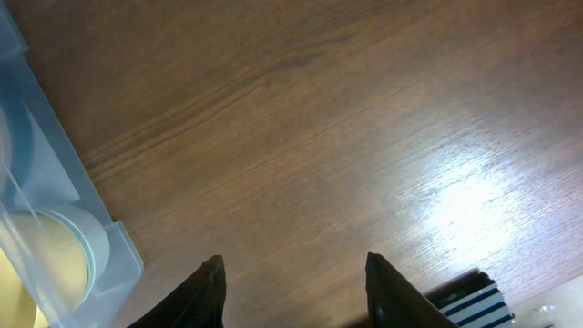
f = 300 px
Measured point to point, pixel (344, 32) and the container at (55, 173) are 35.5 centimeters apart.
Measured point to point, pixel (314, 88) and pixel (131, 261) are 29.2 centimeters apart.
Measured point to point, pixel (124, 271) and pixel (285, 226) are 20.0 centimeters apart.
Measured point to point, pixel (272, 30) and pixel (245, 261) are 26.0 centimeters apart.
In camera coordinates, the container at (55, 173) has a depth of 32.9 centimeters.
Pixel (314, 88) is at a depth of 31.9 centimeters.
